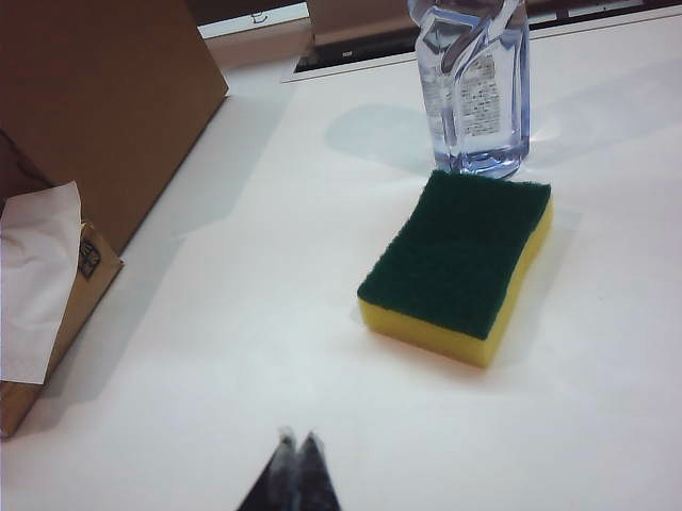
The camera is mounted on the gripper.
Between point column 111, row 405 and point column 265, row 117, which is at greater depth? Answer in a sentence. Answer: That's point column 265, row 117.
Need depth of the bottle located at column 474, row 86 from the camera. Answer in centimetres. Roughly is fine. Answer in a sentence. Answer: The depth is 27 cm.
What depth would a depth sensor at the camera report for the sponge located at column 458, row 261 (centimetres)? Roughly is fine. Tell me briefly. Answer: 25 cm, roughly.
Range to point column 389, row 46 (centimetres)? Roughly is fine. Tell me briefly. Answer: Estimated at 50 cm.
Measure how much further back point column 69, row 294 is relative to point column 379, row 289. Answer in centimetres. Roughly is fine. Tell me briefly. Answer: About 5 cm further away.
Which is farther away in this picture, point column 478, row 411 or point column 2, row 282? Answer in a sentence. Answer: It's point column 2, row 282.
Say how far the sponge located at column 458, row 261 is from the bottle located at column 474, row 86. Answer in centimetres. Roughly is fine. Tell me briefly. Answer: Around 10 cm, point to point.
